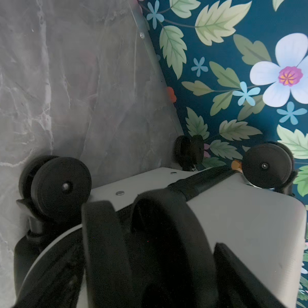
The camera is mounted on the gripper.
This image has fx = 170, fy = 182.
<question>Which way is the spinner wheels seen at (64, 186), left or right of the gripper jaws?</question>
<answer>left</answer>
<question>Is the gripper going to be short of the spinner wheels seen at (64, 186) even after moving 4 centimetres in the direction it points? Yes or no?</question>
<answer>Yes.</answer>
